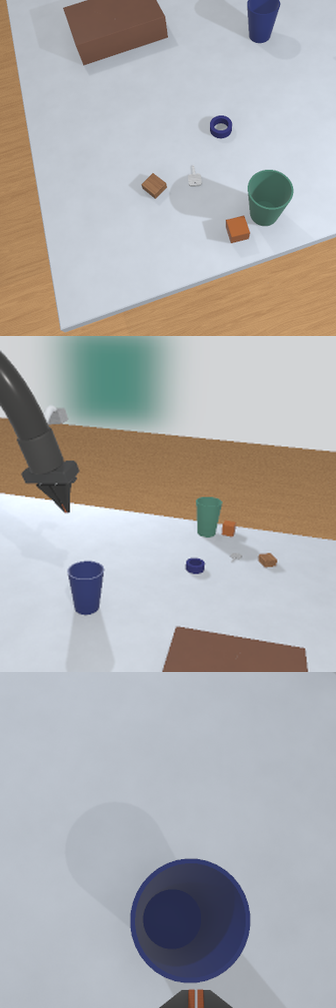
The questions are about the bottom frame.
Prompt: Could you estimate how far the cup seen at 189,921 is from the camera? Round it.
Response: 39 centimetres

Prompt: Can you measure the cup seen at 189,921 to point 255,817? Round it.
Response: 10 centimetres

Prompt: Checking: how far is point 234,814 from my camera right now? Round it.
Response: 41 centimetres

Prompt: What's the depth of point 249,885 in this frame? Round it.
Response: 40 centimetres

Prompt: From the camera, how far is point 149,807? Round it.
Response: 40 centimetres

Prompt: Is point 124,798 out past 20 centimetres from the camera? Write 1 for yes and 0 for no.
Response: 1

